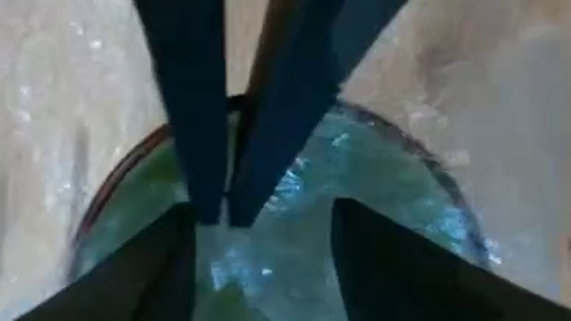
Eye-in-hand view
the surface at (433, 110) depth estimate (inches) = 8.5
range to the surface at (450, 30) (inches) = 8.5
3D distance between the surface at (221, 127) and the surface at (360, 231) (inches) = 1.3
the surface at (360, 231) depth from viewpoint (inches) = 3.6
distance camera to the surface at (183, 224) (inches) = 3.5
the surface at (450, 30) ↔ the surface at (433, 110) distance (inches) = 1.3
